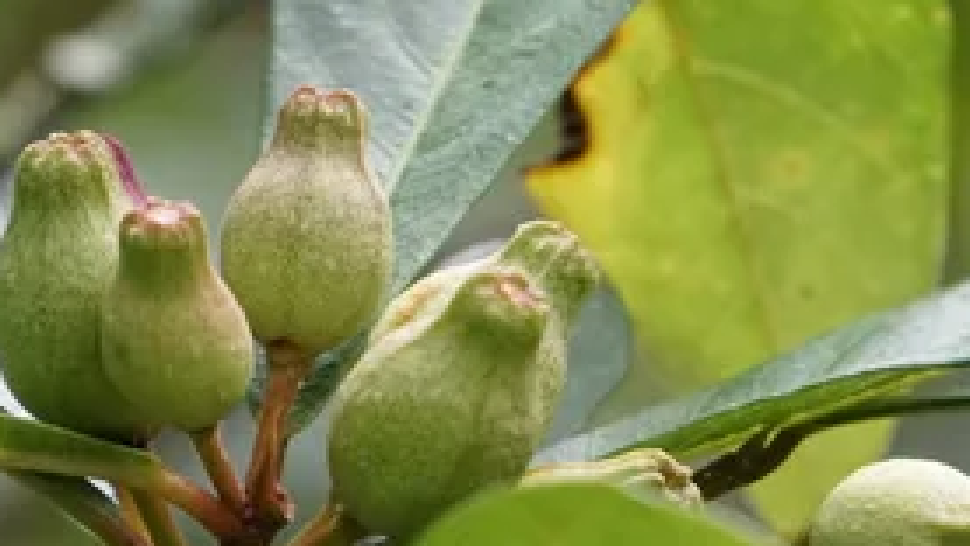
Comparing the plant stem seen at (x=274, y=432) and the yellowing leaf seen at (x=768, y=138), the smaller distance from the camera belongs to the plant stem.
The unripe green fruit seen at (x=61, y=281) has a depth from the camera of 19.8 centimeters.
